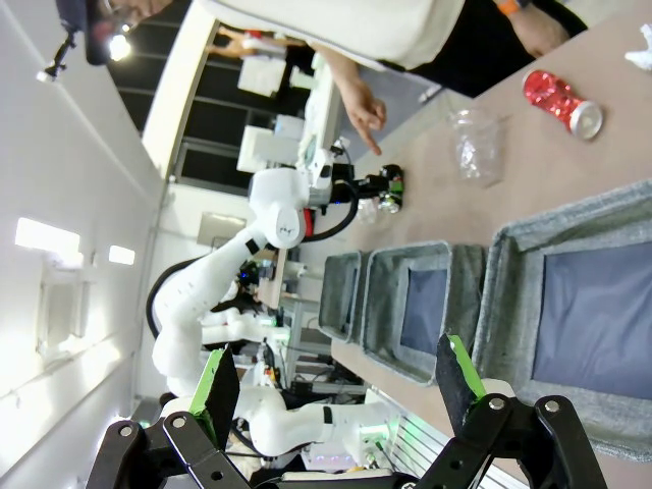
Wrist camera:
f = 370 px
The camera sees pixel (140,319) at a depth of 16.0 feet.
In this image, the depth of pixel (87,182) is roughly 9.3 feet.
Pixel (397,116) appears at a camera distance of 10.6 feet.
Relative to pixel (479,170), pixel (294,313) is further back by 6.4 feet.
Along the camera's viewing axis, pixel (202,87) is 19.1 feet out.
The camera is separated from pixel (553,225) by 1.1 feet.
